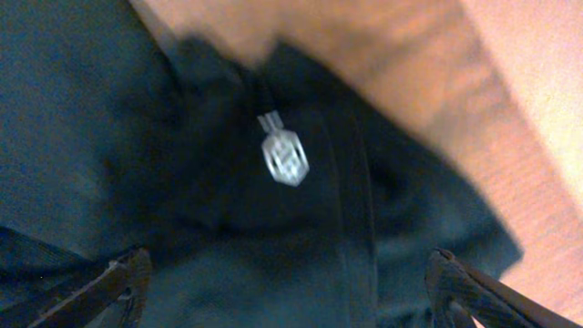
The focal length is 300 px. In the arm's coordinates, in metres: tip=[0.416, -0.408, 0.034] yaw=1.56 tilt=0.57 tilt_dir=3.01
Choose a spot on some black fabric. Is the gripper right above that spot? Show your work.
Black fabric: pixel (134, 169)
Where the gripper would land: (282, 254)
Error right in the image ~ -0.068 m
Error up in the image ~ 0.036 m
Image right, in the arm's axes = (cos(yaw), sin(yaw)) = (cos(1.56), sin(1.56)) = (0.011, 1.000)
Image up, in the arm's axes = (-sin(yaw), cos(yaw)) = (-1.000, 0.011)
Move = error right * image right + error up * image up = -0.068 * (0.011, 1.000) + 0.036 * (-1.000, 0.011) = (-0.037, -0.068) m
Target = tip + move = (0.416, -0.408) + (-0.037, -0.068) = (0.379, -0.476) m
Length of the move = sqrt((-0.037)**2 + (-0.068)**2) = 0.077 m
Lined up (within 0.02 m)? 0.077 >= 0.02, so no
